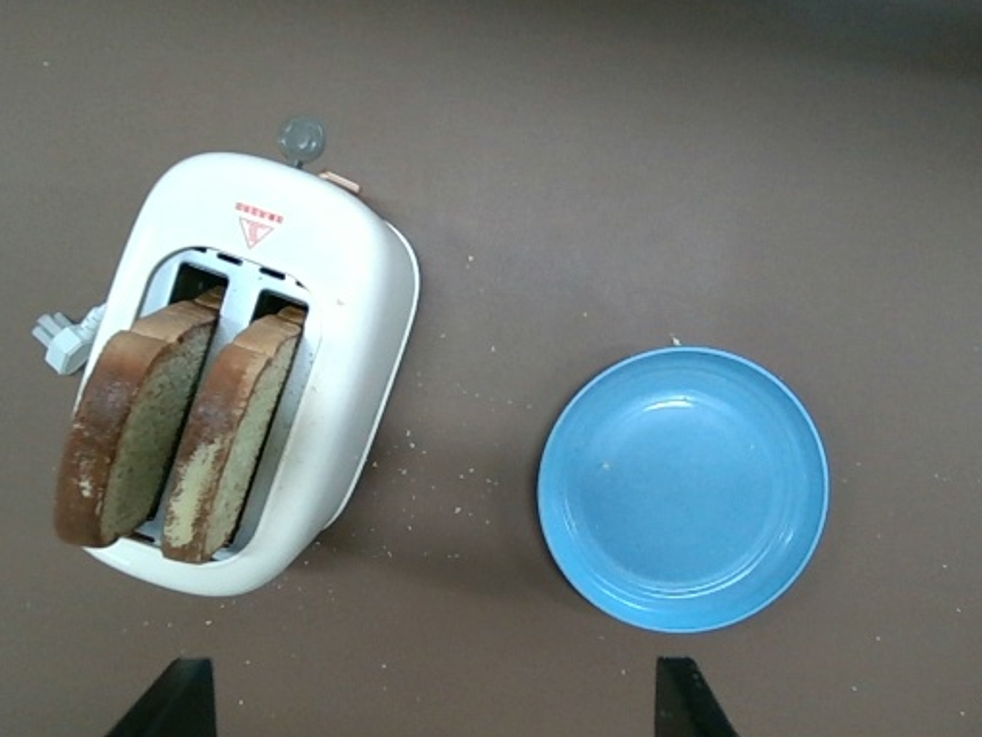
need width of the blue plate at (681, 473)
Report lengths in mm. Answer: About 196 mm.
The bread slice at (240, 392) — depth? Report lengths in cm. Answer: About 29.4 cm.
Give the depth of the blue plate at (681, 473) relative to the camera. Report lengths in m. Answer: 0.524 m, roughly.
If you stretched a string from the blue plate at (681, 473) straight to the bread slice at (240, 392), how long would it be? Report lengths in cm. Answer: The distance is about 33.4 cm.
